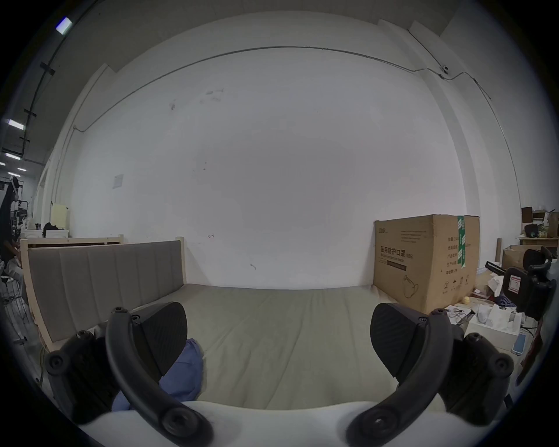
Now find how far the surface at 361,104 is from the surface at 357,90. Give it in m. 0.22 m
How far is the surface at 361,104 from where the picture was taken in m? 1.19 m
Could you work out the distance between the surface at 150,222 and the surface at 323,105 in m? 1.91 m
